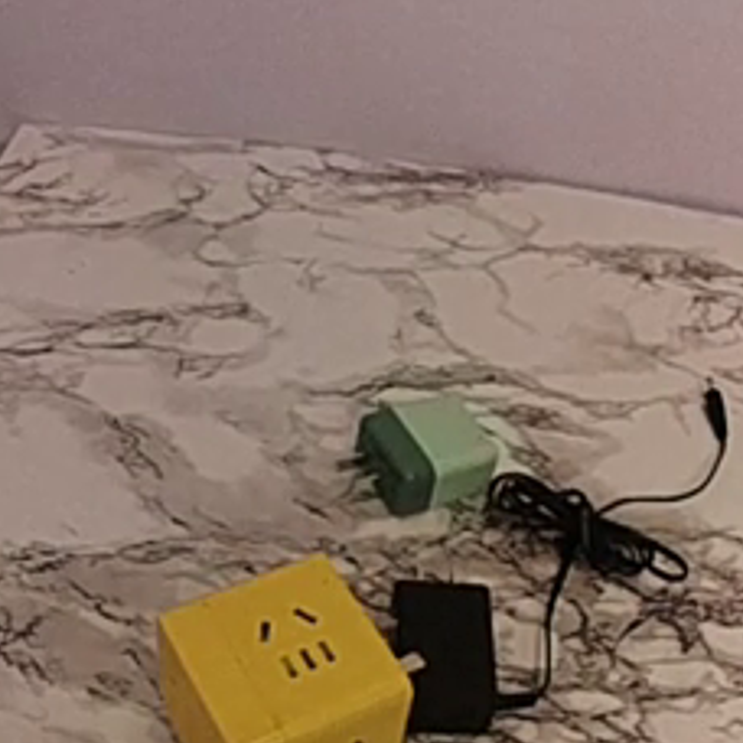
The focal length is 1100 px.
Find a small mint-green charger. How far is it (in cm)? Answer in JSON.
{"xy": [428, 454], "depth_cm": 43.1}
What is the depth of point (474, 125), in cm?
61.7
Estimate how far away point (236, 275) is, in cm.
52.2
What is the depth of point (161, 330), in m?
0.484
